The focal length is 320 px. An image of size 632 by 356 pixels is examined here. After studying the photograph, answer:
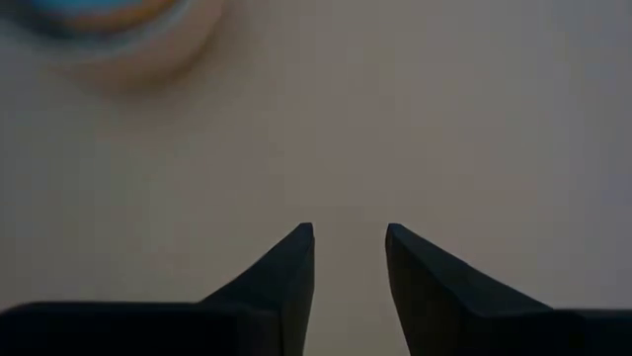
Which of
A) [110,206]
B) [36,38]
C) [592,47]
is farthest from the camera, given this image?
[592,47]

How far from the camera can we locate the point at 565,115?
0.271 metres

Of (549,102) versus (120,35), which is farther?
(549,102)

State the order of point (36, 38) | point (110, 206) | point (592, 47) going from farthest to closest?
point (592, 47) → point (110, 206) → point (36, 38)

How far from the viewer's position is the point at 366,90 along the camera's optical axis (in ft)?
0.892

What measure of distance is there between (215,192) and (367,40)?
0.607ft

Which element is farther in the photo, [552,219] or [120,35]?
[552,219]

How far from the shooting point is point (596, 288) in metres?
0.239

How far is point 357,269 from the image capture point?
23.9cm

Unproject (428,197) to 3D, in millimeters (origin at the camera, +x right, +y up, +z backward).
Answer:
(86, -14, -252)

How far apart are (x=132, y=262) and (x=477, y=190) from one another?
0.270 metres

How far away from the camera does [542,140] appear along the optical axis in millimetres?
265

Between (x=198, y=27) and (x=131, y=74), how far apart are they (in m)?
0.065

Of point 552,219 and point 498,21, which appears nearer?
point 552,219

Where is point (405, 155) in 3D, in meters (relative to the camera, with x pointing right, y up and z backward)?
(0.070, 0.020, -0.260)

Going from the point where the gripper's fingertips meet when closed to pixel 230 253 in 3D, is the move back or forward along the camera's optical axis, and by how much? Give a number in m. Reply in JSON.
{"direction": "forward", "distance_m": 0.130}

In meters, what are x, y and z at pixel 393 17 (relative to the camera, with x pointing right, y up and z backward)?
(0.068, 0.147, -0.289)

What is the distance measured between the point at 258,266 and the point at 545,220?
0.262 metres

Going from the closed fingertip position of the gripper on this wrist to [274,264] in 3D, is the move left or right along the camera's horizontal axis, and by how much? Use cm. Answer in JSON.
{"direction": "left", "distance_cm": 2.1}

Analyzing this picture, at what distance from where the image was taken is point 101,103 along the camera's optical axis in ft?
0.867

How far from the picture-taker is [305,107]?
267 millimetres

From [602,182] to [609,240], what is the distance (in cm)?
4.7

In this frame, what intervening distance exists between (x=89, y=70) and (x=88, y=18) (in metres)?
0.038

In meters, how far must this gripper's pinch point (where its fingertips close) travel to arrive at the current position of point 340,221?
0.138

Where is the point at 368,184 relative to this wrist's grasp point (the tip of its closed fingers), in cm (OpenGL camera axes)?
(2.9, 1.5, -14.4)

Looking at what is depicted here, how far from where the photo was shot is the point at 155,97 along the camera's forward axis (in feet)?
0.875

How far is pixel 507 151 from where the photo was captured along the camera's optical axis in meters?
0.262
